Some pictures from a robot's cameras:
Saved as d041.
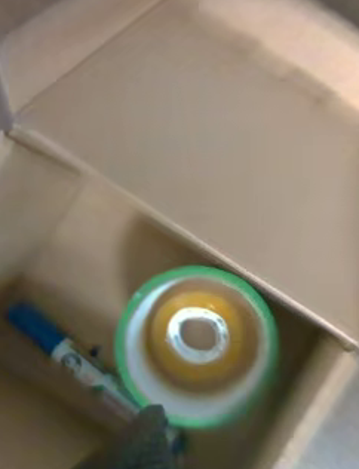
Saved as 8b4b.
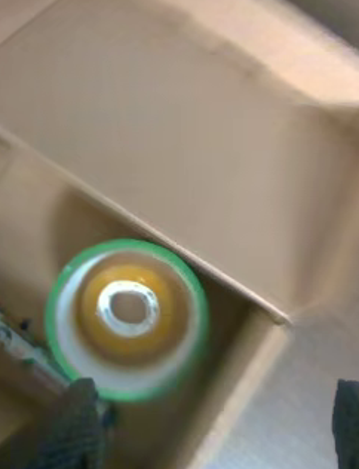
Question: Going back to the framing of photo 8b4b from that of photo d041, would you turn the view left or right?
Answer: Right.

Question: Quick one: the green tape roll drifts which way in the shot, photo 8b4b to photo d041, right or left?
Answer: Right.

